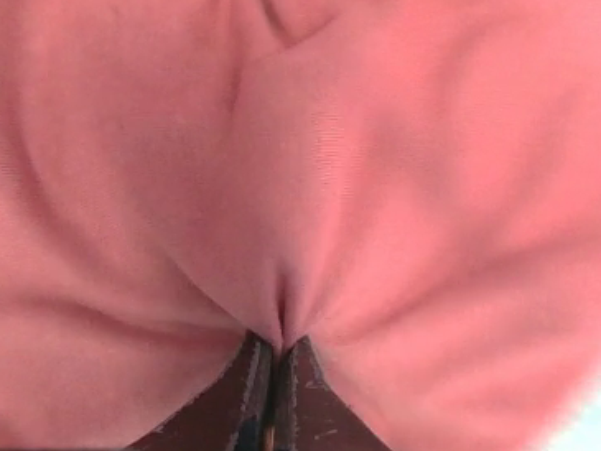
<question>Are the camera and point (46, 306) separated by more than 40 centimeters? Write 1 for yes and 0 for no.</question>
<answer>0</answer>
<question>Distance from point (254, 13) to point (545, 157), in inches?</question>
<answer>3.5</answer>
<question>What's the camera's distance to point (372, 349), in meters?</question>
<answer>0.177</answer>
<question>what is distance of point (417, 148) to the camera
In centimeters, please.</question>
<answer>17.2</answer>
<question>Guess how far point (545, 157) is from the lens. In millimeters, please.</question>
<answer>179</answer>
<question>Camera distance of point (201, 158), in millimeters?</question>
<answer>170</answer>
